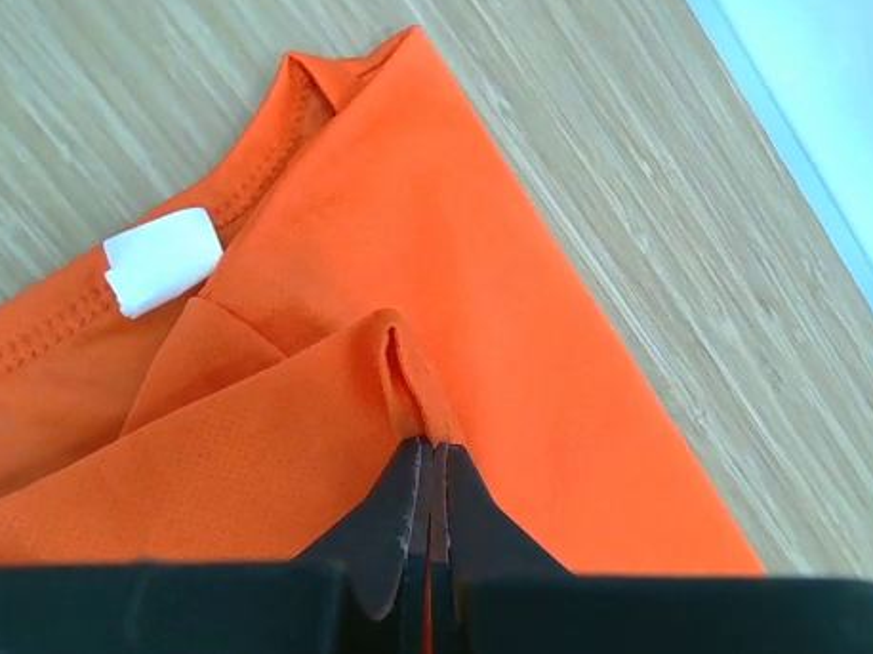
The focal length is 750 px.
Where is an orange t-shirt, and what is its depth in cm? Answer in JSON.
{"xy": [265, 393], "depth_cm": 16.7}
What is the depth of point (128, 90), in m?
0.179
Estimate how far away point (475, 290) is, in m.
0.215
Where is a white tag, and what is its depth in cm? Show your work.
Location: (164, 256)
Edges: (108, 284), (216, 236)
Size in the image = sqrt((216 - 108)^2 + (284 - 236)^2) = 118 px
True size ≈ 2.7 cm
Depth = focal length * true size / size in the image = 750 * 2.7 / 118 = 17.2 cm
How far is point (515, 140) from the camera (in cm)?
23.2
